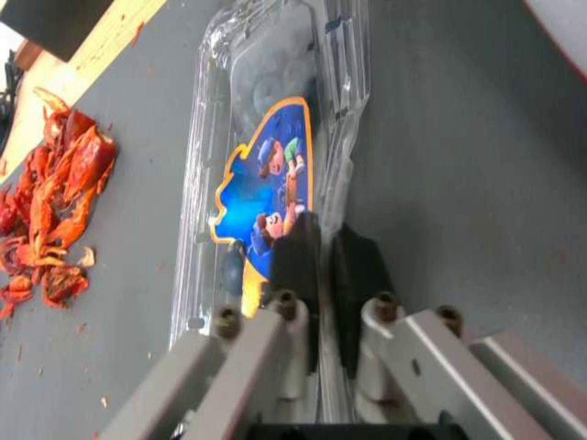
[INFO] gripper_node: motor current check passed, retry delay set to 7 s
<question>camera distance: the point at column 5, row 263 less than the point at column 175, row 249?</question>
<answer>No</answer>
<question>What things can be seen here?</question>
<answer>Clear plastic container with a cartoon label, red shellfish pieces, gripper jaws, grey surface, black object on wood, part of a white object with a red edge</answer>
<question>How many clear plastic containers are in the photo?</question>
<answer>There is one clear plastic container.</answer>
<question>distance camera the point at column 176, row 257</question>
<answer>21.0 centimetres from the camera.</answer>
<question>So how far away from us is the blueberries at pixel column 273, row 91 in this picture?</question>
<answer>It's roughly 16.3 centimetres from the lens.</answer>
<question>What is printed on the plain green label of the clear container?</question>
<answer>The label isn't plain green; it is mostly blue with an orange edge and has cartoon characters on it.</answer>
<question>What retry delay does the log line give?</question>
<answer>The log line gives a retry delay of 7 s.</answer>
